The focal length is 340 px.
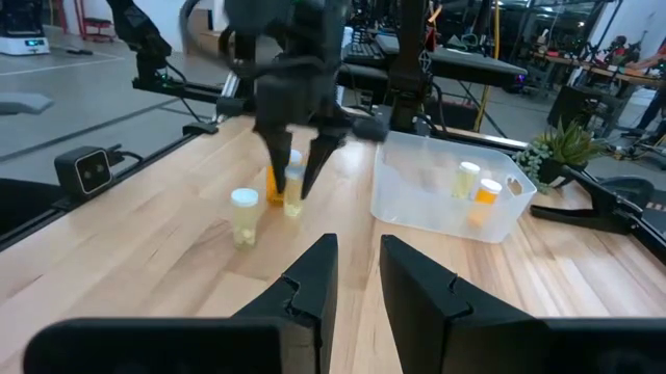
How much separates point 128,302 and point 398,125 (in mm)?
599

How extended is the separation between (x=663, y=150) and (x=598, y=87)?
0.854m

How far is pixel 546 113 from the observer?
4129 millimetres

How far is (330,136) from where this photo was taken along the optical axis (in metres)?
0.344

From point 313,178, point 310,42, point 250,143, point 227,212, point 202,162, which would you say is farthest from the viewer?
point 250,143

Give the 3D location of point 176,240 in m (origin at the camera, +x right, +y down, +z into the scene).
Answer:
(-0.163, 0.054, 0.352)

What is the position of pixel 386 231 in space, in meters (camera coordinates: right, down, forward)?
(0.069, 0.053, 0.424)

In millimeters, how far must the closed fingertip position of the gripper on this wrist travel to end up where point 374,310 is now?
225

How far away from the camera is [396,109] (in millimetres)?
722

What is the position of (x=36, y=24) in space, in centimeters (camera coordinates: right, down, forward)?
(-325.1, -181.7, 368.2)

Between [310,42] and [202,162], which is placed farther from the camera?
[202,162]

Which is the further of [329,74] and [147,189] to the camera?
[147,189]

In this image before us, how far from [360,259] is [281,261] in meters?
0.087

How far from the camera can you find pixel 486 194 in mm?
425

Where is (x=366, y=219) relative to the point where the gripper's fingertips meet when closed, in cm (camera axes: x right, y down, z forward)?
(3.5, 2.2, 33.3)

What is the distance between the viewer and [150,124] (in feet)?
8.575

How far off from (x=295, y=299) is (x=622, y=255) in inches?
22.31

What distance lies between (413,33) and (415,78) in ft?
0.281

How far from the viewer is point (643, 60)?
350.9 cm

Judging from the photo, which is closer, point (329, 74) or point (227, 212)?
point (329, 74)

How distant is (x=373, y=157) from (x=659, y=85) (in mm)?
4153

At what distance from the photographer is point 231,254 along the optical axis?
13.70 inches

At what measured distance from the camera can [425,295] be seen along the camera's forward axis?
0.232ft

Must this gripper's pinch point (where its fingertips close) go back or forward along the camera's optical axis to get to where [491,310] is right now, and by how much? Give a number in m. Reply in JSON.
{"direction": "back", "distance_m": 0.048}

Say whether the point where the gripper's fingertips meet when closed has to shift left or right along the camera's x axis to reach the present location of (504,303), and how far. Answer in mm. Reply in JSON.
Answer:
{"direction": "right", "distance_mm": 23}

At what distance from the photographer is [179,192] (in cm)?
43.2

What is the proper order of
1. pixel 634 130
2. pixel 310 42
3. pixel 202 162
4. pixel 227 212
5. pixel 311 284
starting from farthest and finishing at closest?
pixel 634 130
pixel 202 162
pixel 227 212
pixel 310 42
pixel 311 284
